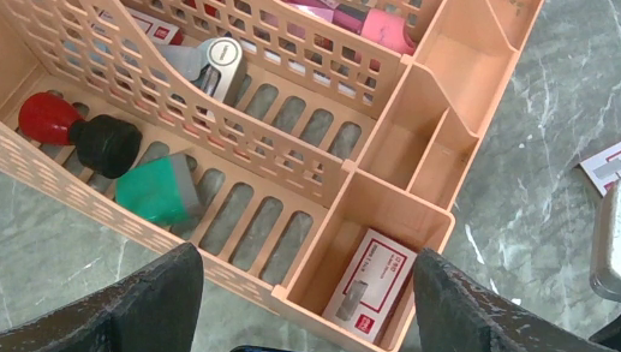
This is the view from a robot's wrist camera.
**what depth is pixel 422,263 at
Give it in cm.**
13.4 centimeters

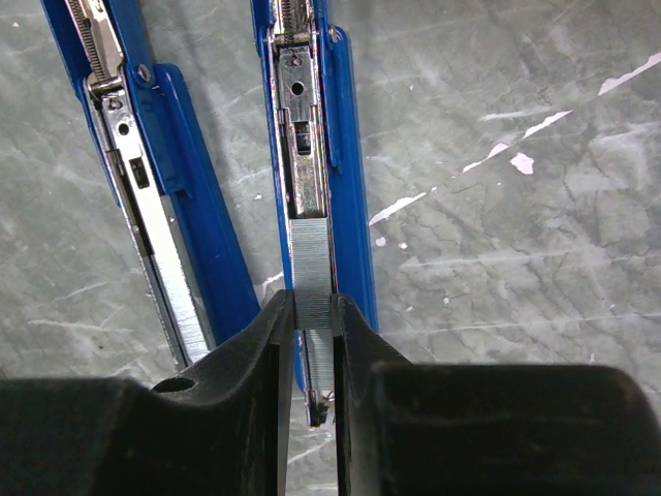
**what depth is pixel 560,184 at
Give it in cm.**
16.4 centimeters

